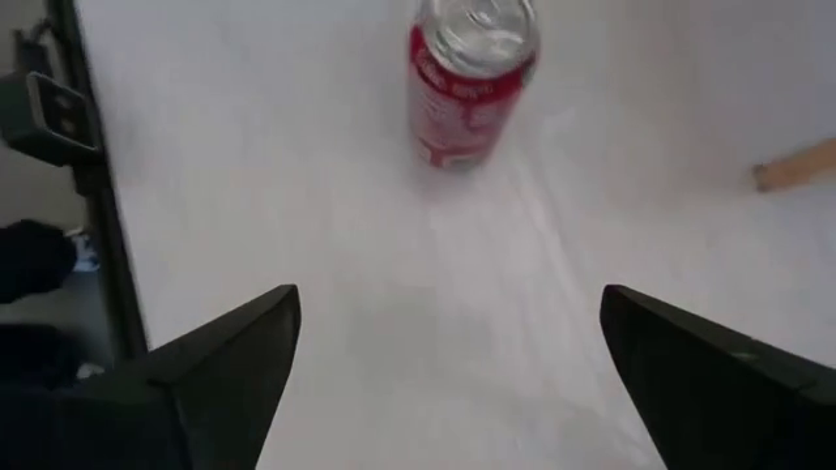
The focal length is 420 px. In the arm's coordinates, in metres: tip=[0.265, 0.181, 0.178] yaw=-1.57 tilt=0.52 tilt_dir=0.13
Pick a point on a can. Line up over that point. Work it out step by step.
Can: at (474, 37)
Going straight down, the gripper lands at: (453, 305)
Error right in the image ≈ 0.009 m
Error up in the image ≈ 0.116 m
Image right, in the arm's axes = (cos(yaw), sin(yaw)) = (cos(-1.57), sin(-1.57)) = (0.001, -1.000)
Image up, in the arm's axes = (-sin(yaw), cos(yaw)) = (1.000, 0.001)
Move = error right * image right + error up * image up = 0.009 * (0.001, -1.000) + 0.116 * (1.000, 0.001) = (0.116, -0.009) m
Target = tip + move = (0.265, 0.181) + (0.116, -0.009) = (0.381, 0.172) m
Length of the move = sqrt(0.116^2 + (-0.009)^2) = 0.116 m
Lined up already (within 0.02 m)? 0.116 >= 0.02, so no
